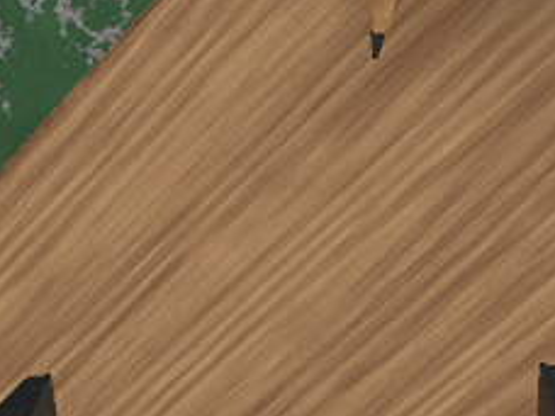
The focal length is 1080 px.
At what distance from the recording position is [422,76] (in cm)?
36.0

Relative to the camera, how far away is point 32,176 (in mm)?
385

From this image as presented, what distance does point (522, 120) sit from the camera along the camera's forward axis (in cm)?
36.3

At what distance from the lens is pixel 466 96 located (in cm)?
36.2

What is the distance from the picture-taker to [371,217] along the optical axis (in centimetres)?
38.1

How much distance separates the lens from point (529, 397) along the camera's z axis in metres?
0.40

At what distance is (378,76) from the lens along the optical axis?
362 millimetres

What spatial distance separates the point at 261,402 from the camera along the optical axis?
1.355ft
